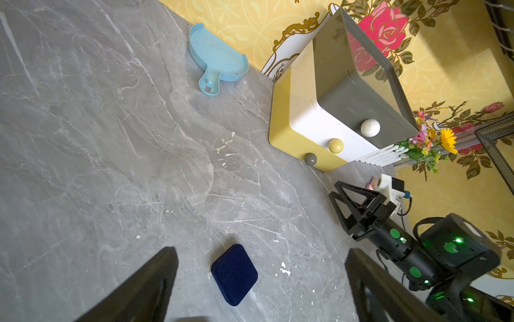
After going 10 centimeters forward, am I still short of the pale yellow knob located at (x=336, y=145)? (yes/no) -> Yes.
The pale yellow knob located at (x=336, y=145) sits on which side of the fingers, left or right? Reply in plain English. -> The pale yellow knob located at (x=336, y=145) is positioned to the gripper's right.
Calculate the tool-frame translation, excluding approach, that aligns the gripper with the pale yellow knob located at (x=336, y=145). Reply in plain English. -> The alignment correction needed for the pale yellow knob located at (x=336, y=145) in the gripper's own frame is 15.3 centimeters to the right and 5.4 centimeters down.
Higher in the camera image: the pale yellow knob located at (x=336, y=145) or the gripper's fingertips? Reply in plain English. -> The pale yellow knob located at (x=336, y=145) is higher in the camera image.
